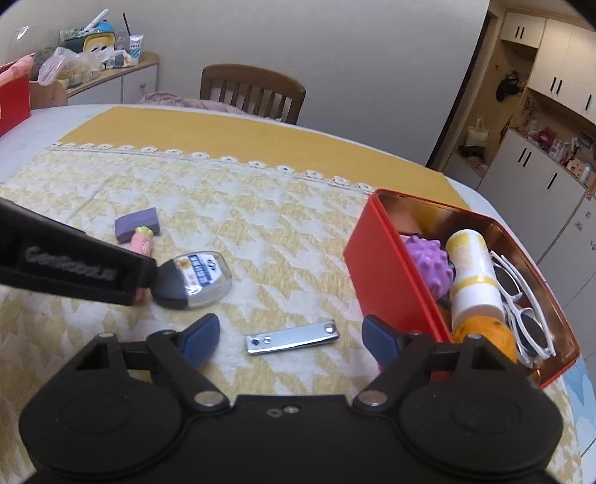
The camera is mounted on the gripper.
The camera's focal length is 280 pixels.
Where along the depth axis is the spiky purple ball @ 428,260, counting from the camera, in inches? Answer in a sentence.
The range from the camera to the spiky purple ball @ 428,260 is 6.9 in.
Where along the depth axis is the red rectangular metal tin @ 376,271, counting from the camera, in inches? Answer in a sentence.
The range from the camera to the red rectangular metal tin @ 376,271 is 7.2 in.
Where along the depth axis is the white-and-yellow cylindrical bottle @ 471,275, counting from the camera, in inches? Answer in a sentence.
The range from the camera to the white-and-yellow cylindrical bottle @ 471,275 is 7.3 in.
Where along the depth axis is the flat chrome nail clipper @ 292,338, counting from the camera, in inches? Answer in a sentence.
The range from the camera to the flat chrome nail clipper @ 292,338 is 6.4 in.
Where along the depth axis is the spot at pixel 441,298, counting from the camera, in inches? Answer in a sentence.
The range from the camera to the spot at pixel 441,298 is 7.2 in.
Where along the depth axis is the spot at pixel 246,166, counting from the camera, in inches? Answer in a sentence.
The range from the camera to the spot at pixel 246,166 is 12.2 in.
